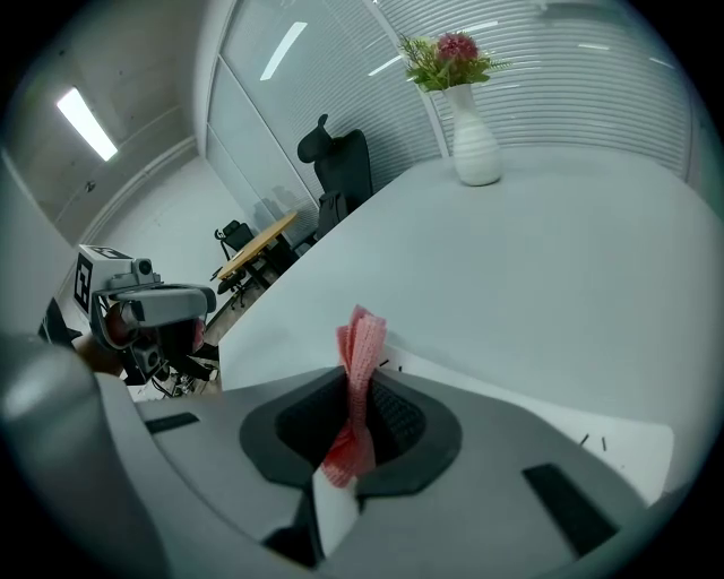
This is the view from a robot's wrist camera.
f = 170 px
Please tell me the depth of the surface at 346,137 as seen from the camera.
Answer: Approximately 26.7 in.
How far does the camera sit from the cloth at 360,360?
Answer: Approximately 3.6 in.
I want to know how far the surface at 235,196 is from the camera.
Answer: Approximately 99.8 in.
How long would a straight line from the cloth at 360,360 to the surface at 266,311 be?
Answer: Approximately 12.1 in.
